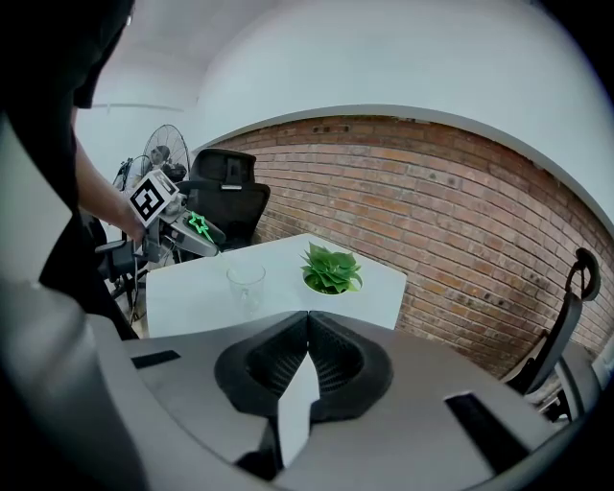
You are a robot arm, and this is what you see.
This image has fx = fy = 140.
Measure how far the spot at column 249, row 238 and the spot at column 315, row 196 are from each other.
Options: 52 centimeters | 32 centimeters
52 centimeters
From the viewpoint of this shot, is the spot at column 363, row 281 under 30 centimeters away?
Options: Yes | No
No
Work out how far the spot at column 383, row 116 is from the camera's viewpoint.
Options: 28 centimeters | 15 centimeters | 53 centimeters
53 centimeters
